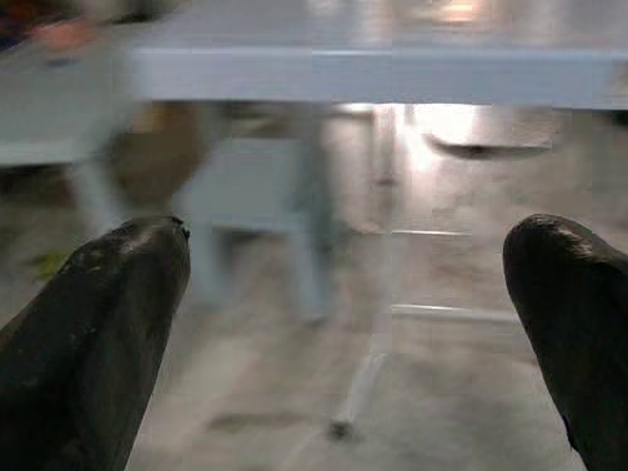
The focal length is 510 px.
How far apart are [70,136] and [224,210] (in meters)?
0.299

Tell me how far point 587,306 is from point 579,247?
11mm

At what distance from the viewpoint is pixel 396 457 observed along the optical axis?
34.18 inches

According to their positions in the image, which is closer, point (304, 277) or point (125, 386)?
point (125, 386)

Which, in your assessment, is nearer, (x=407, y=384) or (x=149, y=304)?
(x=149, y=304)

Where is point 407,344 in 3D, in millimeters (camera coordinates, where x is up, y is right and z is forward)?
(-215, 186, 1021)

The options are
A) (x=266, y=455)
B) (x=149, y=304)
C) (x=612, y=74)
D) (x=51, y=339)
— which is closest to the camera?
(x=51, y=339)

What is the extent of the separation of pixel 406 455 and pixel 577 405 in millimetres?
870

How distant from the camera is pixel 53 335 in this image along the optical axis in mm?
61

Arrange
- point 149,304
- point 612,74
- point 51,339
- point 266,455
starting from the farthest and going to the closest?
point 266,455 > point 612,74 > point 149,304 > point 51,339

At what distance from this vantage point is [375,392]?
0.946 meters

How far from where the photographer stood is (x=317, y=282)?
109.3cm

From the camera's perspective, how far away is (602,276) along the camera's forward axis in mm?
73

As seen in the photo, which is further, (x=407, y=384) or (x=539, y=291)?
(x=407, y=384)

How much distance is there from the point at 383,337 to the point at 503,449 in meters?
0.286

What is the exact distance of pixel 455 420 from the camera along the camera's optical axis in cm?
90.3

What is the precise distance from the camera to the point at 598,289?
0.072m

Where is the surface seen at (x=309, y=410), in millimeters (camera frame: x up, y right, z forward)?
(-313, -9, 927)

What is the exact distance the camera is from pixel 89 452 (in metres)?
0.065

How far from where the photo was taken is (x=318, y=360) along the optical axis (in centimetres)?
100.2

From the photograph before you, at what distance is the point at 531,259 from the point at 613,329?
0.082 feet

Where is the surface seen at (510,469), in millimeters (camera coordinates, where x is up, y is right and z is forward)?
(-383, 322, 848)
